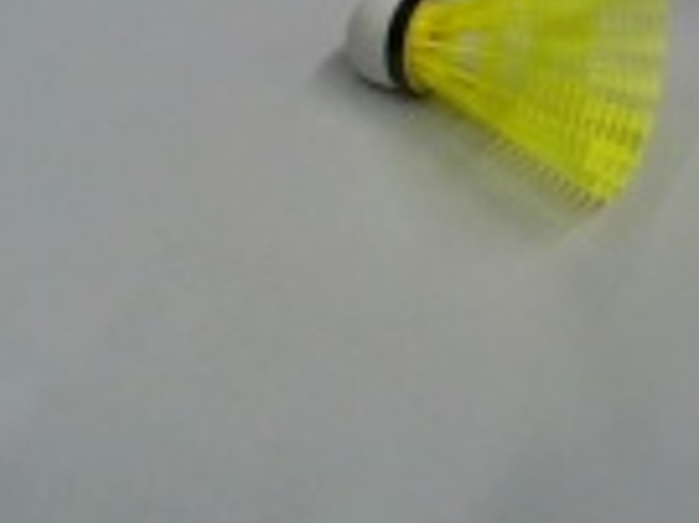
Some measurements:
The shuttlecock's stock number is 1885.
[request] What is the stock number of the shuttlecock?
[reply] 1885
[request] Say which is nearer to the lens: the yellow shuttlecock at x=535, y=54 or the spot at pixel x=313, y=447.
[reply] the spot at pixel x=313, y=447
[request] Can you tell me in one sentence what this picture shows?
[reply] A yellow shuttlecock with a white tip and a black band lies on a plain grey surface, partly cut off by the top of the picture.
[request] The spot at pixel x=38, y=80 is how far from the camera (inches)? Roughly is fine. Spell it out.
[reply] twelve inches
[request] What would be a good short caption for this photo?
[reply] Yellow shuttlecock on a plain surface
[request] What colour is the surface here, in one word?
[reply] Grey
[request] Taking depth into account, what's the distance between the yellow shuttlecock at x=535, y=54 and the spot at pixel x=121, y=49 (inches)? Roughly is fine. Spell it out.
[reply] five inches
